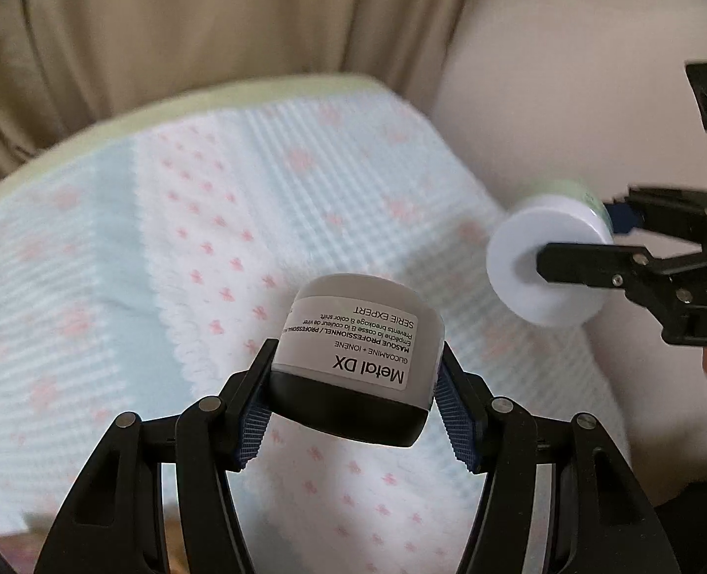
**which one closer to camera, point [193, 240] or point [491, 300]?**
point [193, 240]

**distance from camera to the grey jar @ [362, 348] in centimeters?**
around 8.9cm

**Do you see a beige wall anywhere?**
yep

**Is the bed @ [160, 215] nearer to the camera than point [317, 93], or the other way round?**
the bed @ [160, 215]

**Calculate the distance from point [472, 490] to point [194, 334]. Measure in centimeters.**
around 35.7cm

